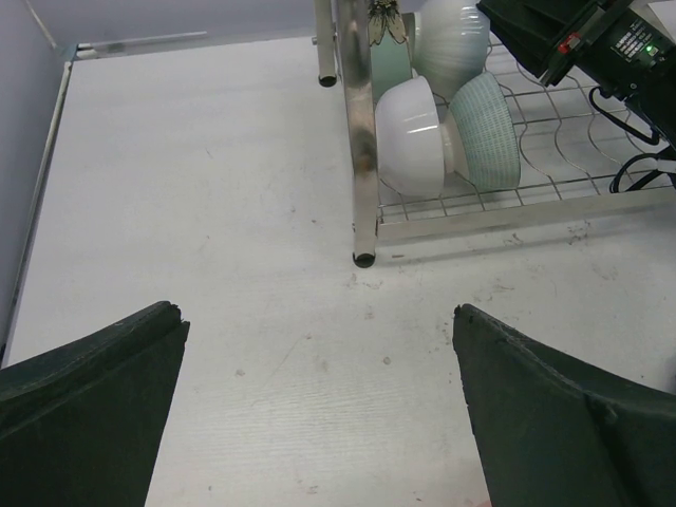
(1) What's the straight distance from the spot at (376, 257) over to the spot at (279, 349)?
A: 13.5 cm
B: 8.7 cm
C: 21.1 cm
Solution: A
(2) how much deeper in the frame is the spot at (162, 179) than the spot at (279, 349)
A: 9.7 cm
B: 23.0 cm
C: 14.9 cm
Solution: A
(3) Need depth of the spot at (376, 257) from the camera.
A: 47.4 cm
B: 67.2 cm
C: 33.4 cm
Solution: A
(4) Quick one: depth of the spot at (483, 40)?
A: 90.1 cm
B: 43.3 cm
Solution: B
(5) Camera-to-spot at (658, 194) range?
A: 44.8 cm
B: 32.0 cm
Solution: A
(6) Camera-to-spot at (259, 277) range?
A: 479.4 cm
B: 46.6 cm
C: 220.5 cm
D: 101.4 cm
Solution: B
